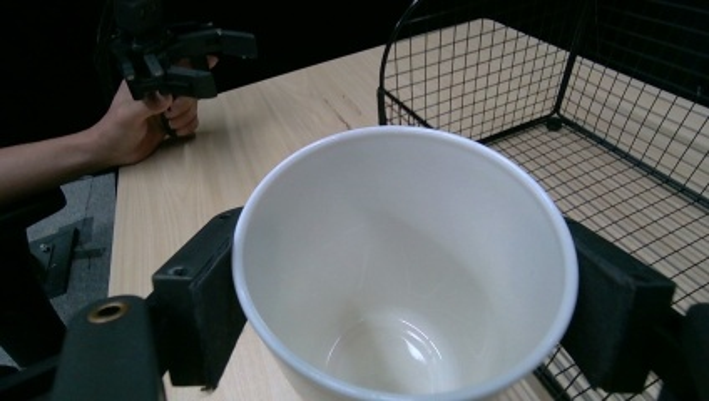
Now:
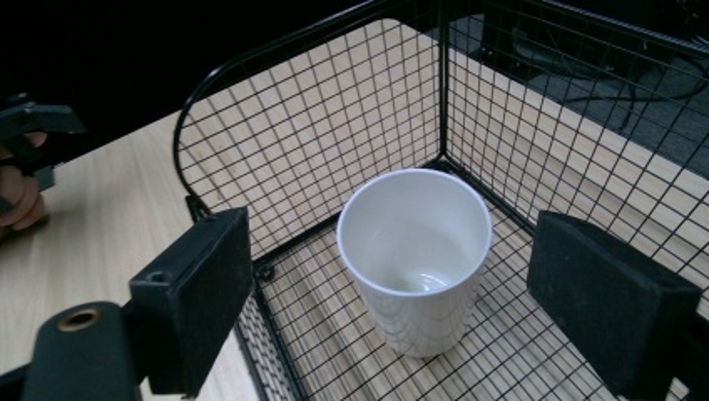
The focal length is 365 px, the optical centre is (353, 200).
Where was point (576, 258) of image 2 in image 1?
on the gripper
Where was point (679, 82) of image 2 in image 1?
out of view
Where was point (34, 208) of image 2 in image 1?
[193, 120]
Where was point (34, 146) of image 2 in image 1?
[208, 67]
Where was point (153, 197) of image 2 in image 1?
[287, 127]
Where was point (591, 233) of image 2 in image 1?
on the gripper
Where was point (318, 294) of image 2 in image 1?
hidden
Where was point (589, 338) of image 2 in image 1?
on the gripper
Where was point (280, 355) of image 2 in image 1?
hidden
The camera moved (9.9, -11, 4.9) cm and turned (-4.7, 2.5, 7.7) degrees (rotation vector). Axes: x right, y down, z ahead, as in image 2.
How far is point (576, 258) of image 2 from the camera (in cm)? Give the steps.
In image 1: it moves with the camera, so can't triangulate
Estimated depth ≈ 8.0 cm
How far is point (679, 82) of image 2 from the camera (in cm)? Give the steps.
In image 1: out of view, so can't triangulate
Estimated depth ≈ 125.4 cm
